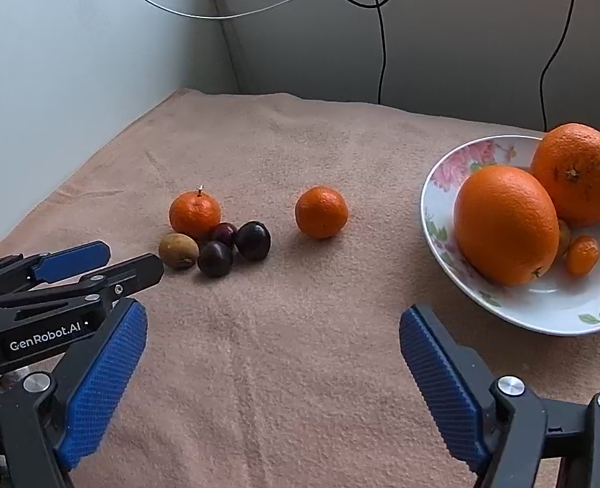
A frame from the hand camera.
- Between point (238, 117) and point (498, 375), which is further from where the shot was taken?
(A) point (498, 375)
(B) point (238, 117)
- (B)
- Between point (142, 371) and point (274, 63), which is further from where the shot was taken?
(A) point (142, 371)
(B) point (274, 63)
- (B)
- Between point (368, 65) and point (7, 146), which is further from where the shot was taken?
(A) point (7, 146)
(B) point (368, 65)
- (B)
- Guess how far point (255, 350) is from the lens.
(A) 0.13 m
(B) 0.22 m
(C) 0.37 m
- (B)
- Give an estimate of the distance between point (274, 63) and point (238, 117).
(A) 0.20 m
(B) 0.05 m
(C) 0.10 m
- (A)
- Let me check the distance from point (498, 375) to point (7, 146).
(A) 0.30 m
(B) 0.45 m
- (B)
